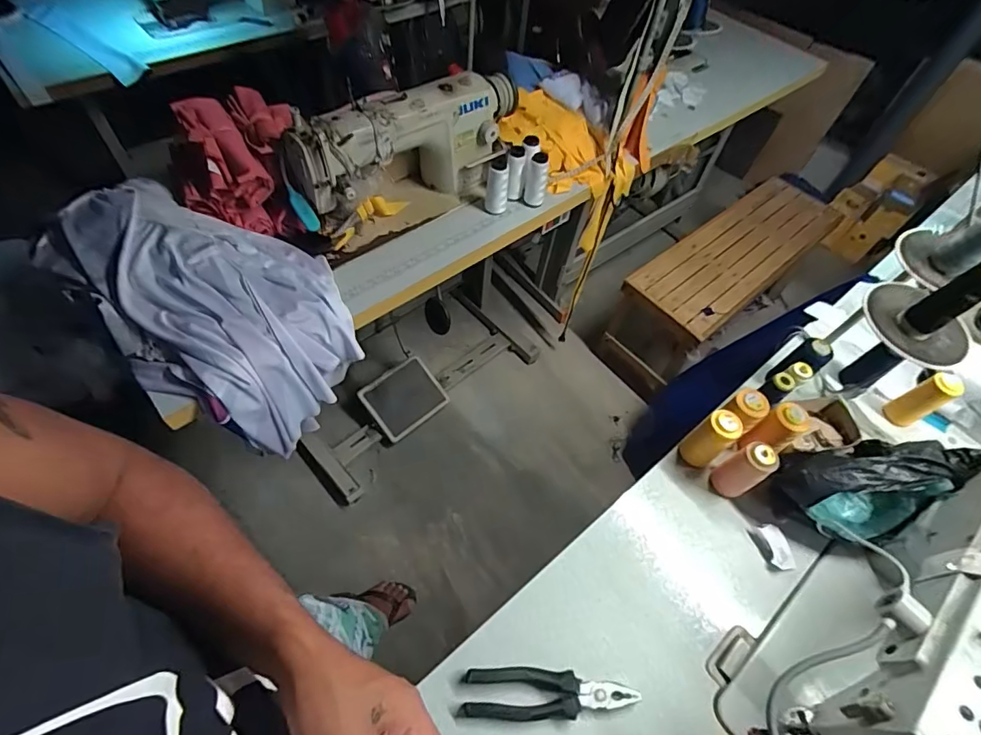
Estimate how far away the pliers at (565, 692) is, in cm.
56.8
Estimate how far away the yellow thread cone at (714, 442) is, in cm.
70.6
